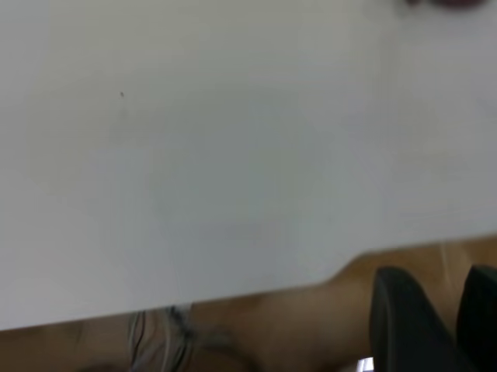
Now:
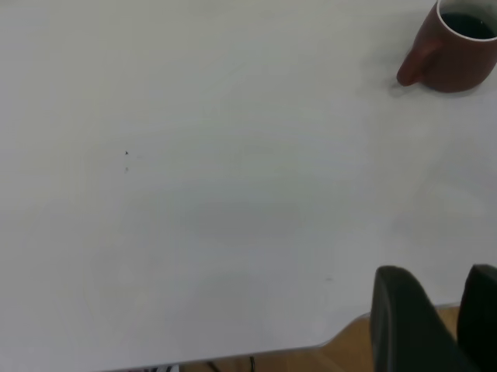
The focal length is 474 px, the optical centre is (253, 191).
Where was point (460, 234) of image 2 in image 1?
[460, 173]
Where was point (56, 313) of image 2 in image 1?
[74, 263]
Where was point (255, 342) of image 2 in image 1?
[263, 284]
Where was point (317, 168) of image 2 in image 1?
[319, 109]
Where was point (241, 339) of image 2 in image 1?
[250, 282]
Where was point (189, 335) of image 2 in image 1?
[201, 279]
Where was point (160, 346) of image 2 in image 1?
[175, 291]
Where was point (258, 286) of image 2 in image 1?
[264, 232]
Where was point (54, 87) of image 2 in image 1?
[40, 26]
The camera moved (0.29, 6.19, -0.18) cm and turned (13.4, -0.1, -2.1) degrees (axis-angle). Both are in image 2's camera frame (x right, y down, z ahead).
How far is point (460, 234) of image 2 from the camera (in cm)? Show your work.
Match in image 1: (460, 173)
Lens distortion: small
With the camera's turn undone = (460, 173) rotated by (-13.4, 0.1, 2.1) degrees = (464, 293)
Shift in y = 293 − 234 = 59 px
Pixels from centre = 293 − 191 = 102 px
Depth = (focal length × move down − pixels from centre × move ahead) / shift = (474 × 6.19 − 102 × (-0.18)) / 59 = (2934.06 − (-18.36)) / 59 = 2952.42 / 59 = 50.0 cm
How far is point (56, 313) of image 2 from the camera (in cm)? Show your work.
Match in image 1: (74, 263)
Lens distortion: small
With the camera's turn undone = (74, 263) rotated by (-13.4, 0.1, 2.1) degrees = (59, 375)
Shift in y = 375 − 313 = 62 px
Pixels from centre = 375 − 191 = 184 px
Depth = (focal length × move down − pixels from centre × move ahead) / shift = (474 × 6.19 − 184 × (-0.18)) / 62 = (2934.06 − (-33.12)) / 62 = 2967.18 / 62 = 47.9 cm
